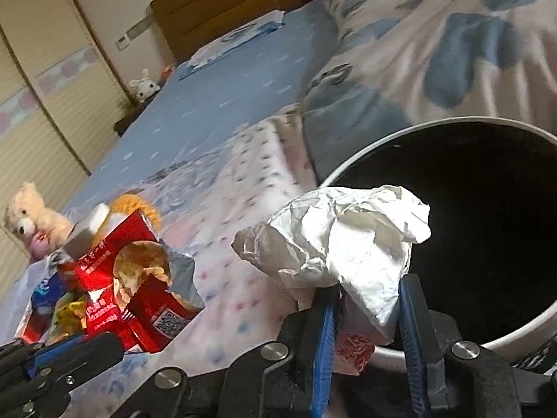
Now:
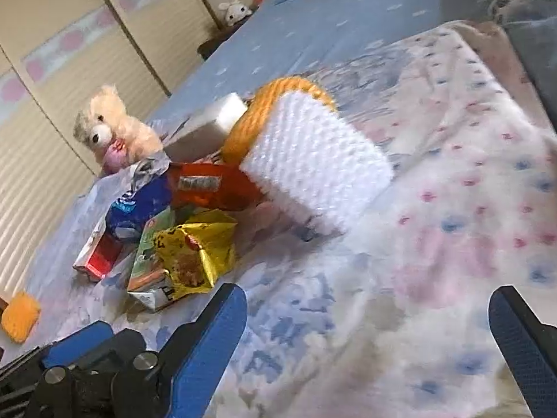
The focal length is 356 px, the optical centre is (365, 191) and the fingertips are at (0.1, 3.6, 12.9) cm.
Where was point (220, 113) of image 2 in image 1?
[92, 221]
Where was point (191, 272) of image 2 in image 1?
[78, 332]
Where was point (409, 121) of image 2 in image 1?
[210, 217]
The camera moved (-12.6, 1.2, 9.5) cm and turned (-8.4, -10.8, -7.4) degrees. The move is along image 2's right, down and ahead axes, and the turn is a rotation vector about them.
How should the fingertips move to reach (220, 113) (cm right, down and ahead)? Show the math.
Same point in image 1: (92, 221)
Lens distortion: too large to triangulate
Depth ≈ 27.6 cm
Right of the camera ≈ -12.2 cm
Down from the camera ≈ -6.6 cm
Offset = (right, down, depth) - fingertips = (-12.2, -6.6, 27.6) - (0.1, 3.6, 12.9) = (-12.3, -10.2, 14.7) cm
Between the fingers? no
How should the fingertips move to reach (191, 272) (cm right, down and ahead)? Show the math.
Same point in image 1: (78, 332)
Lens distortion: too large to triangulate
Depth ≈ 20.6 cm
Right of the camera ≈ -11.2 cm
Down from the camera ≈ 5.2 cm
Offset = (right, down, depth) - fingertips = (-11.2, 5.2, 20.6) - (0.1, 3.6, 12.9) = (-11.3, 1.6, 7.7) cm
Between the fingers? no
